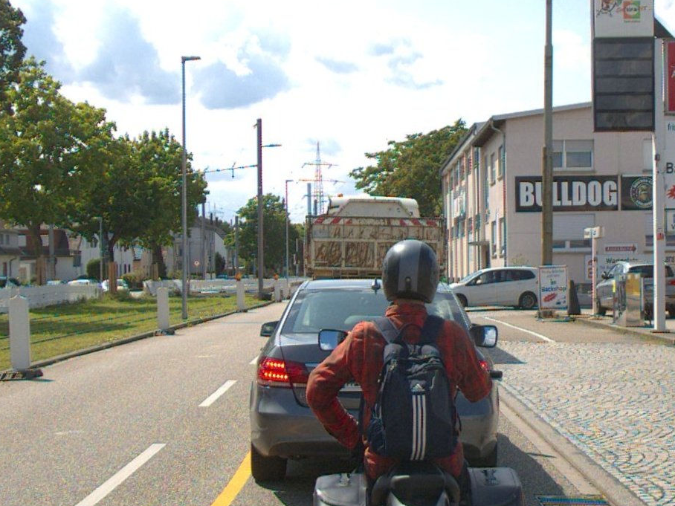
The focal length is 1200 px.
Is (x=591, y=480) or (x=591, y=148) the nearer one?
(x=591, y=480)

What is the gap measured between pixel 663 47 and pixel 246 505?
19.8 m

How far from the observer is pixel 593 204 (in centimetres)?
4938

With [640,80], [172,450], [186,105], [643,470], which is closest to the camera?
[643,470]

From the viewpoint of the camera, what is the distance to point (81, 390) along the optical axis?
16424 millimetres

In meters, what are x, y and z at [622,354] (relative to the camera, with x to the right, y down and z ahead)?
(4.97, 1.69, 20.67)

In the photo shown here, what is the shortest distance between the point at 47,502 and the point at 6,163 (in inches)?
1920

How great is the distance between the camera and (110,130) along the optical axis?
59990 millimetres

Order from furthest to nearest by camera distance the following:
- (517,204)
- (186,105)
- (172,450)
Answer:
(517,204) > (186,105) > (172,450)

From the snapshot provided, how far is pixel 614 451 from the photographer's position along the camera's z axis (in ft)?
33.4

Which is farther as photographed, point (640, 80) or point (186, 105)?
point (186, 105)

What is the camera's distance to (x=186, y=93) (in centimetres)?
4197

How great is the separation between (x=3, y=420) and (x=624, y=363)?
948cm

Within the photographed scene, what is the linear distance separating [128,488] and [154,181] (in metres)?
66.9

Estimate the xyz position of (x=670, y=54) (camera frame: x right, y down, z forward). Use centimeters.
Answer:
(713, -404, 2541)

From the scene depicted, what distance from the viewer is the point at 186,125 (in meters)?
42.0

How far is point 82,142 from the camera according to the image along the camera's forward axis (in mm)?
62260

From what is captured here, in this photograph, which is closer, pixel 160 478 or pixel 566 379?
pixel 160 478

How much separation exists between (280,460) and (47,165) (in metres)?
49.9

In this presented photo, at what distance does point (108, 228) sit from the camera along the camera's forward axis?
7517 centimetres

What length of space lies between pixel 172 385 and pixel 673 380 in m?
6.81

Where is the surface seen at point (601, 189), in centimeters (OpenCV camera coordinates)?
(1095, -254, 4937)

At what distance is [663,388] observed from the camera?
14.7 meters
